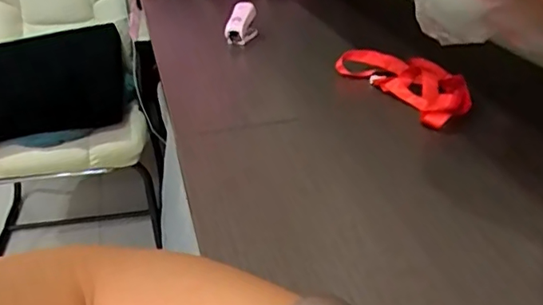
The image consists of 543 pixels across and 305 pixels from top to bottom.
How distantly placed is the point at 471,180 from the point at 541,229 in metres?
0.062

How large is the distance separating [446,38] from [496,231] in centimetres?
13.6

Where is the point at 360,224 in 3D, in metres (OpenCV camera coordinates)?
(0.060, 0.048, 0.367)

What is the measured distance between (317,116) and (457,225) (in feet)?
1.202

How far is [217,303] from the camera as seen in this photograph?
0.237 metres

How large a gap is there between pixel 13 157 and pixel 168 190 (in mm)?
379

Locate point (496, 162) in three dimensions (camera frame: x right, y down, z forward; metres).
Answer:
(0.174, 0.008, 0.425)

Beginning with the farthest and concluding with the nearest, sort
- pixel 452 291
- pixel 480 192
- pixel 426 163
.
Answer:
pixel 426 163 > pixel 480 192 > pixel 452 291

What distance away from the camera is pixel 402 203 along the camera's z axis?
38.2cm

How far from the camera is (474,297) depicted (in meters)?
0.303

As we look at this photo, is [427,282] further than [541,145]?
No

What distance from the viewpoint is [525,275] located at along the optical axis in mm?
318

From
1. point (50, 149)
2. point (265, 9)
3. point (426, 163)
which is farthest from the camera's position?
point (50, 149)

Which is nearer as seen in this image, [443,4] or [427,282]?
[443,4]

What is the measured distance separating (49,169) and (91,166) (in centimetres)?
10.3

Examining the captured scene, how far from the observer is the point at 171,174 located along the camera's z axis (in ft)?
4.564

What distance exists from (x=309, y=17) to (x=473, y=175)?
683 mm

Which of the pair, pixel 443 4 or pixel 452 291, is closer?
pixel 443 4

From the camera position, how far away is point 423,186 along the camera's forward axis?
40.1cm

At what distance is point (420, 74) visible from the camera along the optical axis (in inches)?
21.20

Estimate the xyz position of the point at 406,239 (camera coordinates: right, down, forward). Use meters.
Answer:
(0.086, 0.056, 0.349)

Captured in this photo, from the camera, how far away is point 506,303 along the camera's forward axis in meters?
0.300

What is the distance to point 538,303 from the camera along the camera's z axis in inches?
11.76
